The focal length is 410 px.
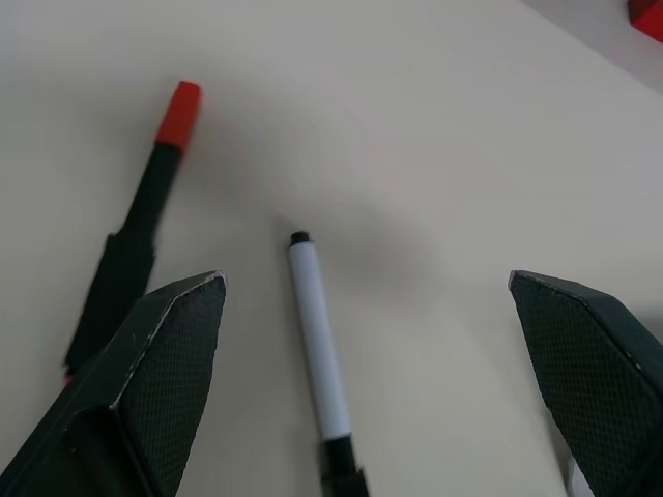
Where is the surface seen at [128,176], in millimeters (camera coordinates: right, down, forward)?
(-69, -25, 138)

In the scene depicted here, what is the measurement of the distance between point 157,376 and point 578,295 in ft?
0.246

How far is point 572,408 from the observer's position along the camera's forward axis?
0.246 ft

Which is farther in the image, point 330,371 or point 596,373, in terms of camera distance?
point 330,371

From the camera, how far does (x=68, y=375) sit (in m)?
0.107

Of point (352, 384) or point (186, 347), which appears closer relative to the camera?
point (186, 347)

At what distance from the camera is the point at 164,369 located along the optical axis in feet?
0.219

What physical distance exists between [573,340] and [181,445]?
0.074m

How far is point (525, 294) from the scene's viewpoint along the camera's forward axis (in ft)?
0.307

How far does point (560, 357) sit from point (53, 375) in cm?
12.2

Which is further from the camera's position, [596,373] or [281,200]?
[281,200]

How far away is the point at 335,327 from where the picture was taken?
0.460 feet

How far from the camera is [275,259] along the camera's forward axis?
0.143 m

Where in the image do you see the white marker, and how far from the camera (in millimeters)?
(316, 352), 134 millimeters

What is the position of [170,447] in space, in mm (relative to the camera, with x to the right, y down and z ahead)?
(-27, 33, 67)

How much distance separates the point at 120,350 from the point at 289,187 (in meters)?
0.104

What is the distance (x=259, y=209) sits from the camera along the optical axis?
0.149 meters

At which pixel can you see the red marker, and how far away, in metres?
(140, 237), 0.128 metres

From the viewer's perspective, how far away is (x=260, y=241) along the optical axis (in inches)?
5.67
